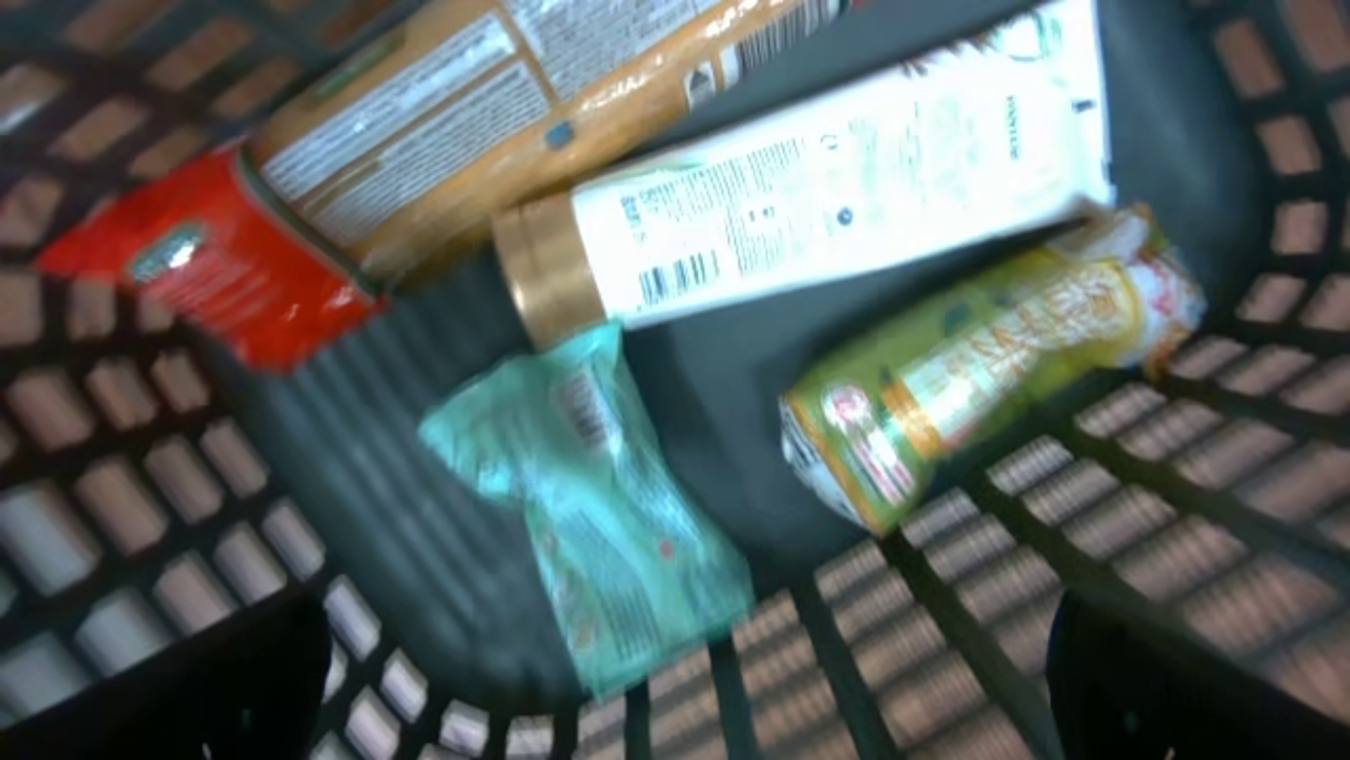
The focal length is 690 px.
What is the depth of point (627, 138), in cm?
22.1
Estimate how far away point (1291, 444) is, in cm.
18.3
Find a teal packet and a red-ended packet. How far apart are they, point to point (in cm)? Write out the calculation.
Teal packet: at (541, 431), depth ≈ 23.9 cm
Red-ended packet: at (190, 243), depth ≈ 18.4 cm
Offset across the image ≈ 10.0 cm
Depth offset = 23.9 - 18.4 = 5.5 cm
Total distance = √(offset across the image² + depth offset²) = √(10.0² + 5.5²) = 11.4 cm
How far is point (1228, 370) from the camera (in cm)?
21.9
